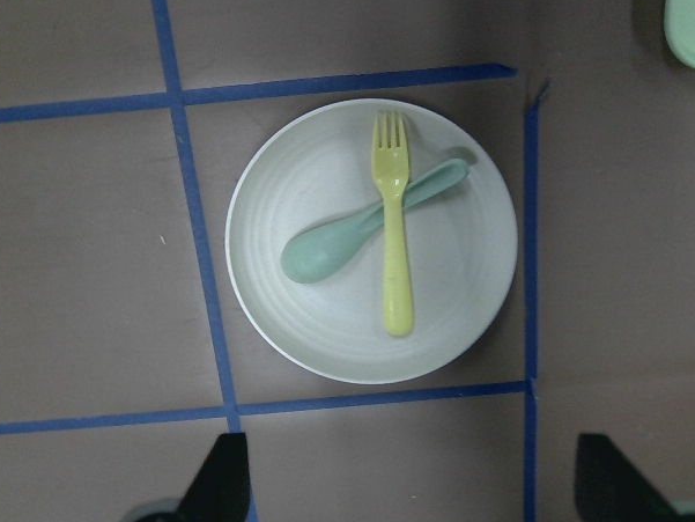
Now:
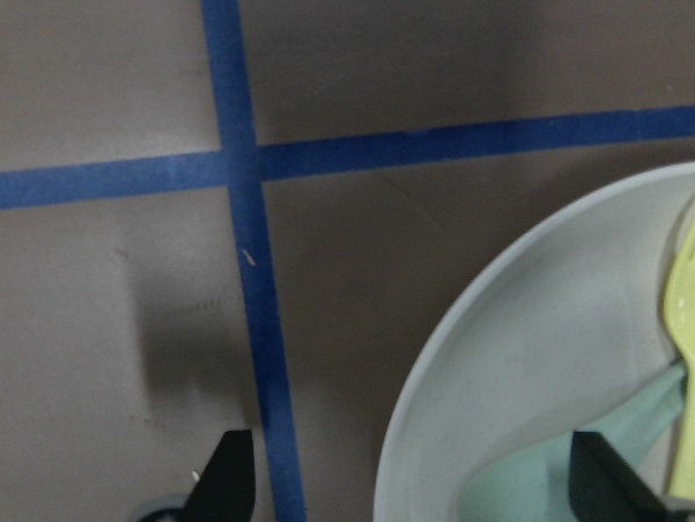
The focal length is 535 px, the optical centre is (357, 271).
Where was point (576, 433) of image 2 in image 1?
on the gripper
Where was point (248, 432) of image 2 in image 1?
on the gripper
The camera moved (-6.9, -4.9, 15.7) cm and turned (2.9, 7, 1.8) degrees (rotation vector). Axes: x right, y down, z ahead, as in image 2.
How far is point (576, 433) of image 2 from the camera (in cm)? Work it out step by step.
Match in image 1: it moves with the camera, so can't triangulate
Depth ≈ 14.3 cm
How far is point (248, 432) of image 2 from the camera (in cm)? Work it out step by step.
Match in image 1: it moves with the camera, so can't triangulate
Depth ≈ 14.6 cm
